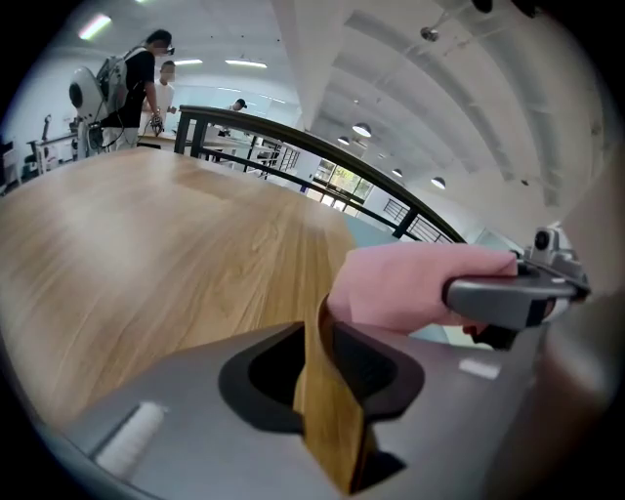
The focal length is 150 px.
Please give distance of the surface at (270, 189) from the surface at (185, 197). I need it in inches.
12.0 inches

Find the real distance, not the image one, between the surface at (276, 295) and the surface at (228, 228). I need it in inches.
6.3 inches

Say which is more distant from the camera: the surface at (228, 228) or the surface at (199, 335).
the surface at (228, 228)

Quick one: the surface at (270, 189) or the surface at (185, 197), which is farther out from the camera?
the surface at (270, 189)

